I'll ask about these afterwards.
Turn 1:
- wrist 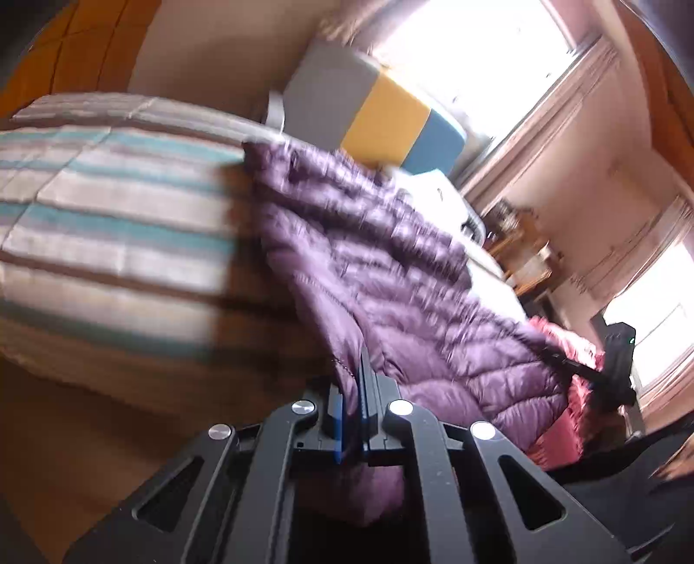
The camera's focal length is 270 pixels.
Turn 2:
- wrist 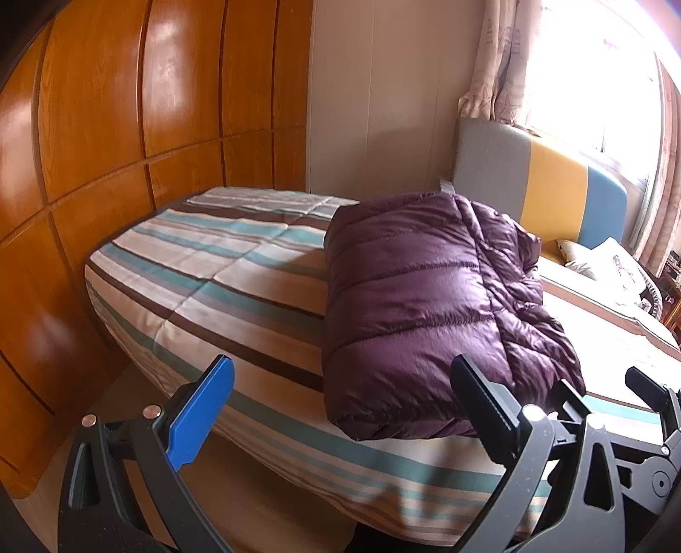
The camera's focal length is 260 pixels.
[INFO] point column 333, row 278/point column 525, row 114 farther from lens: point column 525, row 114
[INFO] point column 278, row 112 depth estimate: 1.2 m
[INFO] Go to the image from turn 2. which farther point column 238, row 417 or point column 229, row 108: point column 229, row 108
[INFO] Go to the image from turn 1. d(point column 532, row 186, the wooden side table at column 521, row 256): 0.9 m
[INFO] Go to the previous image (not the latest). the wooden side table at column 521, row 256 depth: 1.6 m
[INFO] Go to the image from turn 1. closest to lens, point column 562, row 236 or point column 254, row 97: point column 254, row 97
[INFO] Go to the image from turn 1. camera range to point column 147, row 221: 0.2 m
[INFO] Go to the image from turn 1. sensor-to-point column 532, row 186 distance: 1.9 m
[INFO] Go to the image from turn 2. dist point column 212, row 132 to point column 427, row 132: 1.1 m
